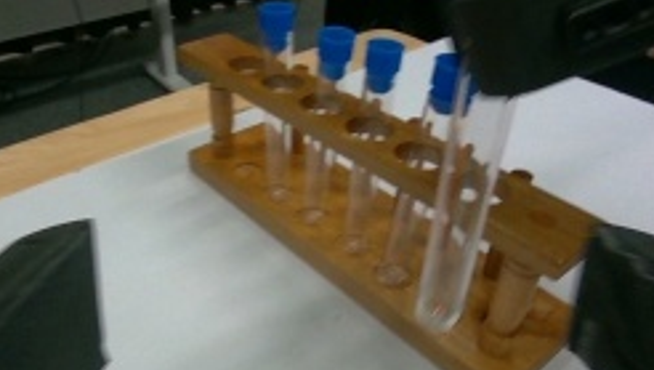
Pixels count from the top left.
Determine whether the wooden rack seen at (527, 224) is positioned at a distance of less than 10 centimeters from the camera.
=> no
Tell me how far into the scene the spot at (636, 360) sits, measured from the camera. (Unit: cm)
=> ~7.7 centimeters
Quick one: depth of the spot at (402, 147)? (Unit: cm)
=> ~25.6 centimeters
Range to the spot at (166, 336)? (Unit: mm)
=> ~266 millimeters
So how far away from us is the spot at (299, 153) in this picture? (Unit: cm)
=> ~37.6 centimeters
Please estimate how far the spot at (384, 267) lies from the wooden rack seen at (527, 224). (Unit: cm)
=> ~9.2 centimeters
